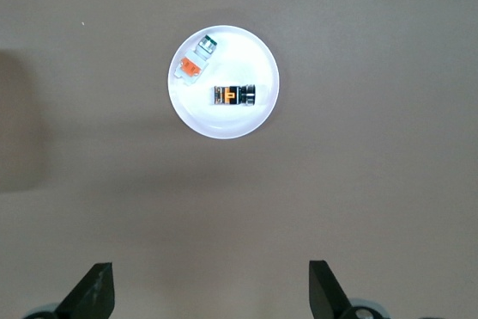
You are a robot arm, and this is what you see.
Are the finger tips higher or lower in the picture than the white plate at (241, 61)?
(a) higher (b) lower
(b)

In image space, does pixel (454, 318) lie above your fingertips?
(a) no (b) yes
(a)

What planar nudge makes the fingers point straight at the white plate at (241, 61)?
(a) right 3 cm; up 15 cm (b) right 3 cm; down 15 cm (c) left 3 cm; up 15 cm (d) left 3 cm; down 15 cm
(a)

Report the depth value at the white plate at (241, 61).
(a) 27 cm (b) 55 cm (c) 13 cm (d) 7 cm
(b)

